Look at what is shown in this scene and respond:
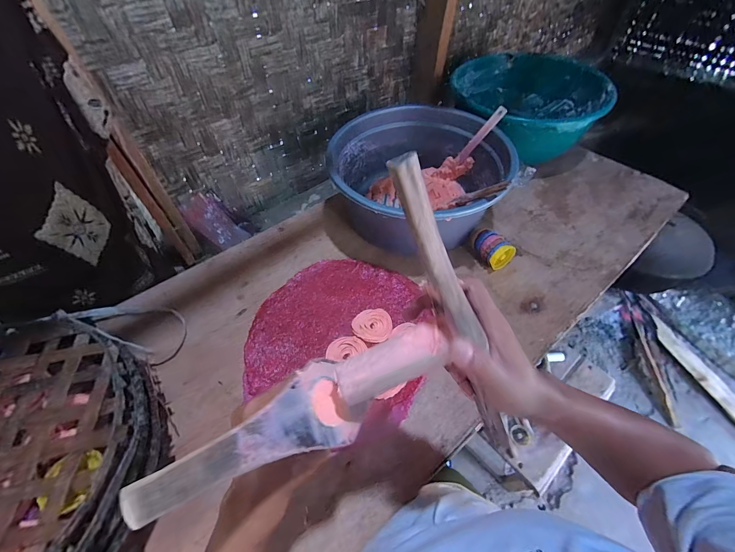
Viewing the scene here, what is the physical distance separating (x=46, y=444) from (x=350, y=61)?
95.7 centimetres

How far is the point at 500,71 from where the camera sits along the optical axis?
3.320 ft

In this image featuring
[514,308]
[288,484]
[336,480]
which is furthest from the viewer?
[514,308]

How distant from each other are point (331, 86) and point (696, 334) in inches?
72.50

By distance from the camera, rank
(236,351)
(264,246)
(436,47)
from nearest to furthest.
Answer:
(236,351) < (264,246) < (436,47)

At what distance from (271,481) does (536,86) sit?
1234 mm

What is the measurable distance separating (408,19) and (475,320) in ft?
3.077

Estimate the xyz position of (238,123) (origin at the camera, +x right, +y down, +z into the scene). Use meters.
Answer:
(-0.308, -0.366, 0.748)

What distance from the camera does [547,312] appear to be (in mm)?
634

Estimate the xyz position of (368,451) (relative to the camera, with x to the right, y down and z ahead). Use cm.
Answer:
(0.2, 28.3, 50.2)

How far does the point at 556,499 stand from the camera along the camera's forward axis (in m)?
1.128

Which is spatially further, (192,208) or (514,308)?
(192,208)

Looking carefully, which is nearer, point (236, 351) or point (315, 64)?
point (236, 351)

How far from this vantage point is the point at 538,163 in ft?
2.835

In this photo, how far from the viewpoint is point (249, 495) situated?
263 millimetres

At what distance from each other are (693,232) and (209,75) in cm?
180.8

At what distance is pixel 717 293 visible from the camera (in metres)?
1.393

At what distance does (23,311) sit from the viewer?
0.554 metres

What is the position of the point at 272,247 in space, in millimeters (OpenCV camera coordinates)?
(-226, -68, 746)

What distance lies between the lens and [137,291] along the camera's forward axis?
66.9 cm

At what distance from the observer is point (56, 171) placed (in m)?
0.474

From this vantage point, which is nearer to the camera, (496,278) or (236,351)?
(236,351)

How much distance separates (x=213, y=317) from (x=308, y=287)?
198 mm
